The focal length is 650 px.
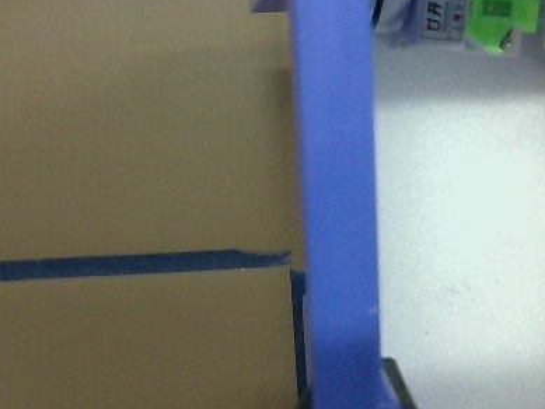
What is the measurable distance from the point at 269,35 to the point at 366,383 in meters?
0.210

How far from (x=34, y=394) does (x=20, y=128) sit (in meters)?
0.128

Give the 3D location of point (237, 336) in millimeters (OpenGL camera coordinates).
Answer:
(-17, -63, -317)

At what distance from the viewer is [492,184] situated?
30.3 centimetres

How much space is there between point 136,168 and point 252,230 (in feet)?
0.198

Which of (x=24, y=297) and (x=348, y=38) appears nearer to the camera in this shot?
(x=348, y=38)

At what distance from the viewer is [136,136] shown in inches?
11.70

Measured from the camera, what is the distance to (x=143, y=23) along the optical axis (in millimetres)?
286

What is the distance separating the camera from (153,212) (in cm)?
30.4

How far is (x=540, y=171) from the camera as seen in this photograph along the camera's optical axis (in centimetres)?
30.0

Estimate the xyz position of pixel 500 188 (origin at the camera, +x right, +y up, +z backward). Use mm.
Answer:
(109, 8, -303)

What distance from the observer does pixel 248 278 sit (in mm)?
311

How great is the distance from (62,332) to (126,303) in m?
0.034

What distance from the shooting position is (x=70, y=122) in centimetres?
29.6

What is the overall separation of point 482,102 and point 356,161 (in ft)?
0.721

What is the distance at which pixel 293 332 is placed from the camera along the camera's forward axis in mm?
316

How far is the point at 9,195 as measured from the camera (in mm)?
304

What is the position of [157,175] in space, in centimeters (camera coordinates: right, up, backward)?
(-5.3, 1.3, -30.1)

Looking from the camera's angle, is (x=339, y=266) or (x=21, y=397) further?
(x=21, y=397)

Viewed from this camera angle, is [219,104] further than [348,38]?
Yes
